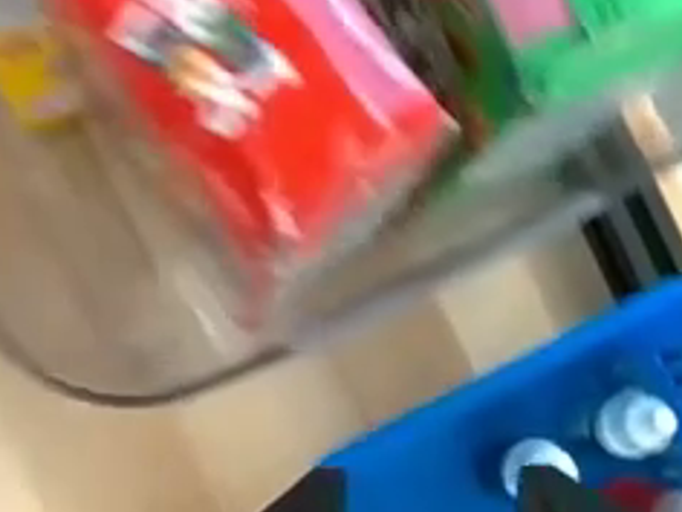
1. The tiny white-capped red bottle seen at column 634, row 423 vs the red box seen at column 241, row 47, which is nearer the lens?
That would be the red box.
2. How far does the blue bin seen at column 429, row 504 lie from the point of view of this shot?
Roughly 28.3cm.
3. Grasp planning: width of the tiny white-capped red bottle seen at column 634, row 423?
About 2.2cm across.
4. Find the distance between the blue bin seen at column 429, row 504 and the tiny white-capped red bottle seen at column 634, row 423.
About 6.6cm apart.
